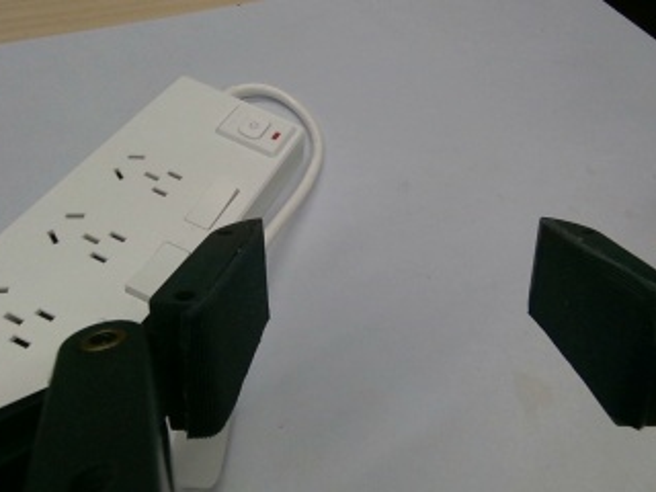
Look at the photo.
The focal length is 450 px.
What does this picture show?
A multi-socket power strip with switches and a curved cord lies on a flat surface, seen between the two jaws of a gripper.
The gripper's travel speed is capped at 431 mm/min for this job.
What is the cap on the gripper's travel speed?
The travel speed is capped at 431 mm/min.
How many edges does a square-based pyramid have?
Eight edges
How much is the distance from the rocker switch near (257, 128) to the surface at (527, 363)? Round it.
20 cm
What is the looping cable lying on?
The cable is lying on a pale, flat surface.
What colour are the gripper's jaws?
The jaws are nearly black.
